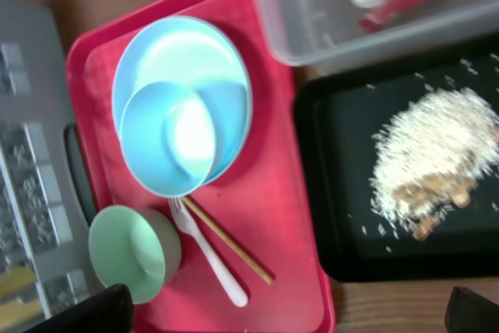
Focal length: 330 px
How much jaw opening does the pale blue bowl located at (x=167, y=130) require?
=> About 10.5cm.
